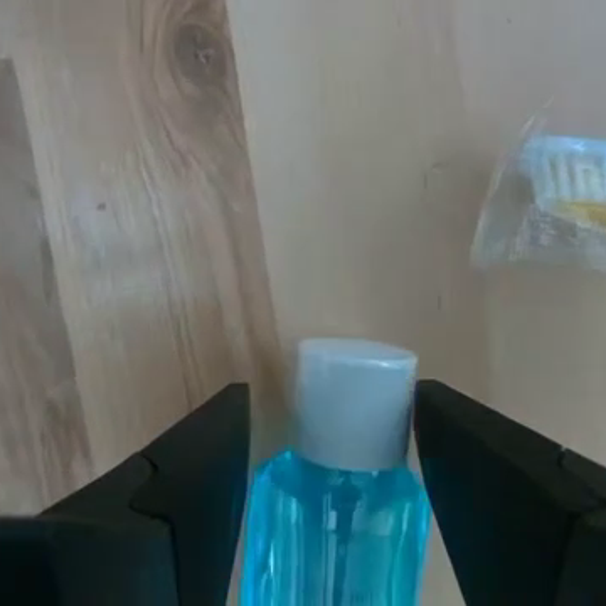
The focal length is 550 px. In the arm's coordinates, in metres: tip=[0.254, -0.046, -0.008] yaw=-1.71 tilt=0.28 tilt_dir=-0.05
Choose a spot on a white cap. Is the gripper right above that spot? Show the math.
White cap: pixel (354, 372)
Where the gripper would land: (338, 403)
Error right in the image ≈ 0.003 m
Error up in the image ≈ 0.007 m
Image right, in the arm's axes = (cos(yaw), sin(yaw)) = (cos(-1.71), sin(-1.71)) = (-0.139, -0.990)
Image up, in the arm's axes = (-sin(yaw), cos(yaw)) = (0.990, -0.139)
Move = error right × image right + error up × image up = 0.003 × (-0.139, -0.990) + 0.007 × (0.990, -0.139) = (0.007, -0.004) m
Target = tip + move = (0.254, -0.046) + (0.007, -0.004) = (0.261, -0.050) m
Length of the move = √(0.007² + (-0.004)²) = 0.008 m
Lined up (within 0.02 m)? 0.008 < 0.02, so yes
